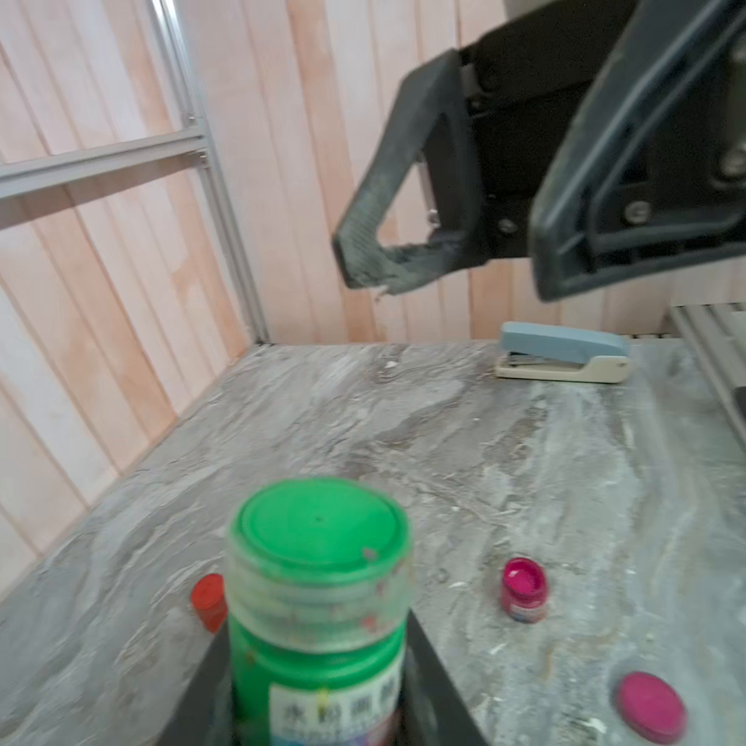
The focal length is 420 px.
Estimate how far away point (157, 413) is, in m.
0.67
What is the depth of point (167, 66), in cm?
66.1
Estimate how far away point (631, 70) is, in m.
0.09
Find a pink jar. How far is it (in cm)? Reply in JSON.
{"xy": [524, 581], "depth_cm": 31.7}
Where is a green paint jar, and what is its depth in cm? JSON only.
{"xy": [321, 568], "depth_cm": 6.0}
